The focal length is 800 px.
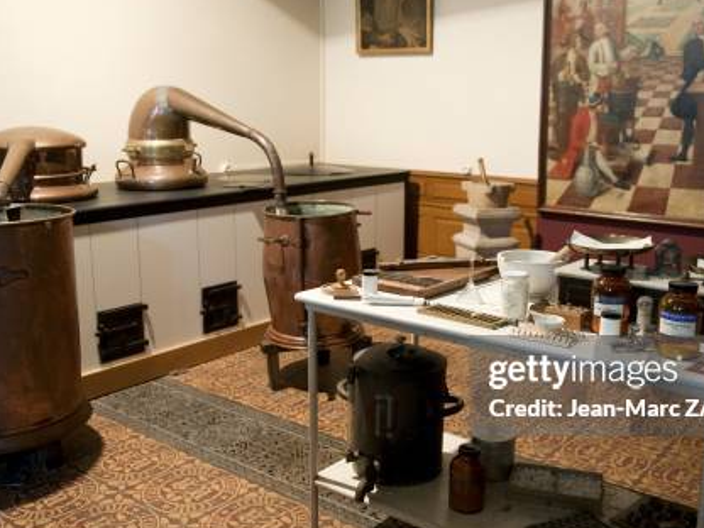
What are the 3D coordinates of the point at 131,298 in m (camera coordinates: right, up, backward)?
(-1.06, -0.17, -3.86)

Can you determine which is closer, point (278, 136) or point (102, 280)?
point (102, 280)

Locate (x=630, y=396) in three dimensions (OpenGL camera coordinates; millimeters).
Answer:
(1349, -644, -3809)

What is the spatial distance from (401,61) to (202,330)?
2364 millimetres

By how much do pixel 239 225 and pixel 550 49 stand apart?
2011 mm

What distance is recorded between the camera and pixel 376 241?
17.1ft

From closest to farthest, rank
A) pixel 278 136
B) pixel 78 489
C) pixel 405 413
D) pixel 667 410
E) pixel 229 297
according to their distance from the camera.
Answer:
pixel 405 413, pixel 78 489, pixel 667 410, pixel 229 297, pixel 278 136

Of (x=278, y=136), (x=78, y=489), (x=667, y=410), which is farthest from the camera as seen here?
(x=278, y=136)

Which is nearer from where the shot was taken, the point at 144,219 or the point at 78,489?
the point at 78,489

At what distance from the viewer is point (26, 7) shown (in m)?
4.20

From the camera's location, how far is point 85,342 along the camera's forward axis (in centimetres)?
370

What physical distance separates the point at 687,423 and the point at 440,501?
170 centimetres

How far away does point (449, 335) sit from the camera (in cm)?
219

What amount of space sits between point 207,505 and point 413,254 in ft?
10.1

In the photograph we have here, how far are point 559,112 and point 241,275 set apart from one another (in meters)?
2.02

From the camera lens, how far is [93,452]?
10.7 feet

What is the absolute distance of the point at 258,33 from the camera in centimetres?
539

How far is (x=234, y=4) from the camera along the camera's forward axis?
5.22m

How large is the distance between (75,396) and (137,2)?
8.44ft

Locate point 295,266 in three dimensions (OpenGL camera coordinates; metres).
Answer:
(-0.27, -0.01, -3.78)

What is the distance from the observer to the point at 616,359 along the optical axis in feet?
6.33

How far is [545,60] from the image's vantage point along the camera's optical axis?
14.8 feet

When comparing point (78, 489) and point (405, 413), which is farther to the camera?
point (78, 489)
